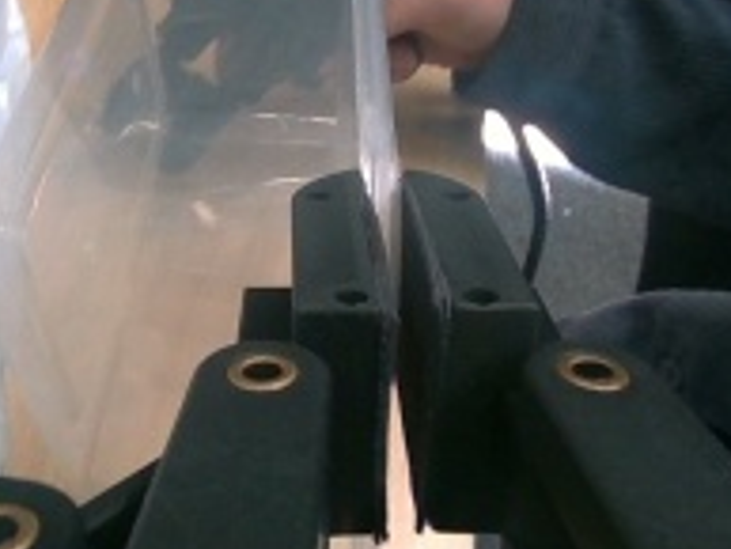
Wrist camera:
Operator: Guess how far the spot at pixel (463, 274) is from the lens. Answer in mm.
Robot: 85mm
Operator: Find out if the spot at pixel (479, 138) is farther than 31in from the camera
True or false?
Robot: false
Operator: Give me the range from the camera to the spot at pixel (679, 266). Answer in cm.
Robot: 47cm
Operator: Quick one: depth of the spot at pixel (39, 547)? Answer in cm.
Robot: 6cm
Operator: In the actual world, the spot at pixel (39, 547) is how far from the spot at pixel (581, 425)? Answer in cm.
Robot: 4cm
